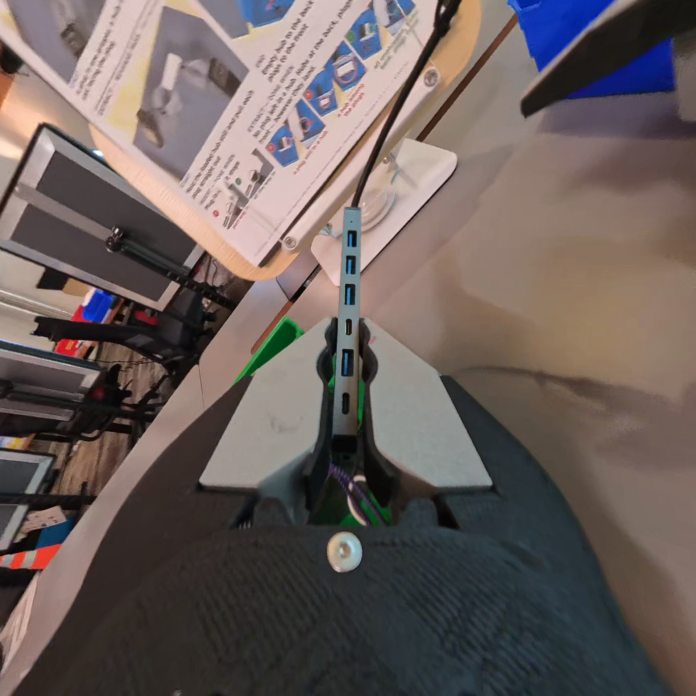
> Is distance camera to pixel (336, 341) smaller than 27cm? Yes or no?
Yes
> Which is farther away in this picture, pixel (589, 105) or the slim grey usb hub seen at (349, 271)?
pixel (589, 105)
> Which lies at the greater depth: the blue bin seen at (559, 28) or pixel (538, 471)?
blue bin seen at (559, 28)
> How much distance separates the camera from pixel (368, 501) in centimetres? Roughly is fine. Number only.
23
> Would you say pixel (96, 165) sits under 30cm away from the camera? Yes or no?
No
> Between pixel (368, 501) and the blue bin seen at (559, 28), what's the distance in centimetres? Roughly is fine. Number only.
42
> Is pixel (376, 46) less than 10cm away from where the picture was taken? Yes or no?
No
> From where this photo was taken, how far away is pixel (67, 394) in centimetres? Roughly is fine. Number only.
78
